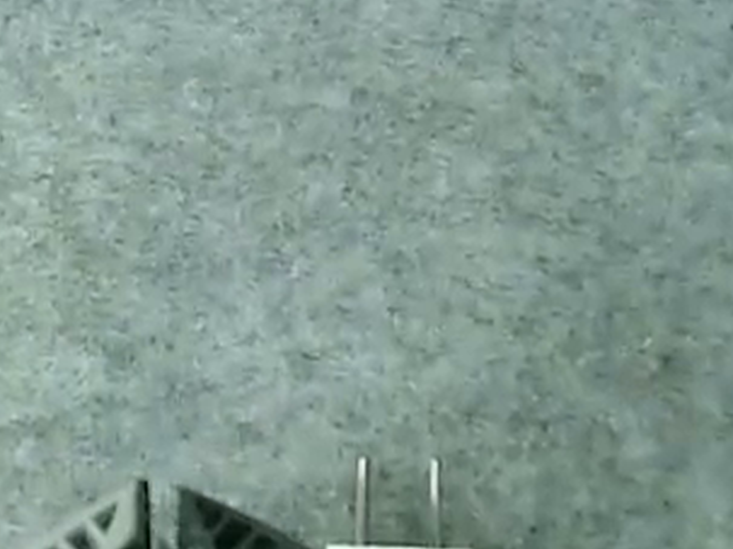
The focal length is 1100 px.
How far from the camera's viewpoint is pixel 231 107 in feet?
0.711

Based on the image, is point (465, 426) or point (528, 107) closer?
point (465, 426)

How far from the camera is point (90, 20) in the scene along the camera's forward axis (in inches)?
8.77

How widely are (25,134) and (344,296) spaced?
7.0 centimetres

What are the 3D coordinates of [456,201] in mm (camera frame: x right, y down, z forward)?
(17, -14, 213)

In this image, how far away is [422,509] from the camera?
18.7cm

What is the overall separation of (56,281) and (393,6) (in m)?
0.091

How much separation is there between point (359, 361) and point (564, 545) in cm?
4.6

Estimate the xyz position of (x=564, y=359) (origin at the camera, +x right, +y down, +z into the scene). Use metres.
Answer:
(0.035, 0.015, 0.201)

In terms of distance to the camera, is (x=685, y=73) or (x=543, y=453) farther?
(x=685, y=73)

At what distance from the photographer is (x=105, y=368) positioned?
19.1cm

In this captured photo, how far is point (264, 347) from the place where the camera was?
19.6 cm

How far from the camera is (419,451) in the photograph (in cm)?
19.1

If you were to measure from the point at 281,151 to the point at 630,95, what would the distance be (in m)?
0.070

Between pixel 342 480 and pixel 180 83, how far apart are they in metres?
0.086

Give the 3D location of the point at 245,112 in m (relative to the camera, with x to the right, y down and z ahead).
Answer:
(-0.024, -0.032, 0.217)

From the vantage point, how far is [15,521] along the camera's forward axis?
178 millimetres

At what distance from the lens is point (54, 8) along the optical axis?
8.80 inches

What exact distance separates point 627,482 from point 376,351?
48 mm

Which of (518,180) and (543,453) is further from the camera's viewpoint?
(518,180)

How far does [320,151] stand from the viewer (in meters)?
0.215
